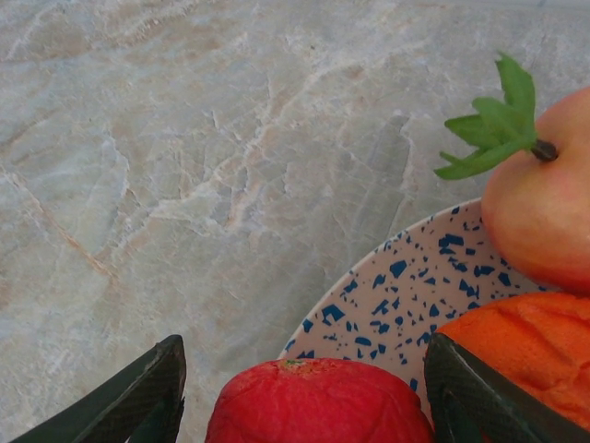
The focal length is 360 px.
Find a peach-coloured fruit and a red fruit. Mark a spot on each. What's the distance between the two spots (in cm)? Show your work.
Peach-coloured fruit: at (544, 203), depth: about 9.2 cm
Red fruit: at (318, 401), depth: about 6.9 cm
Offset across the image: about 7.2 cm
Depth offset = 9.2 - 6.9 = 2.3 cm
Total distance = sqrt(offset across the image^2 + depth offset^2) = sqrt(7.2^2 + 2.3^2) = 7.6 cm
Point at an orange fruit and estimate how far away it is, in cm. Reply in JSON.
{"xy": [516, 351], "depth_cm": 8.2}
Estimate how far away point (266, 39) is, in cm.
17.5
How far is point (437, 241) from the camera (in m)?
0.132
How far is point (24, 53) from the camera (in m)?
0.175
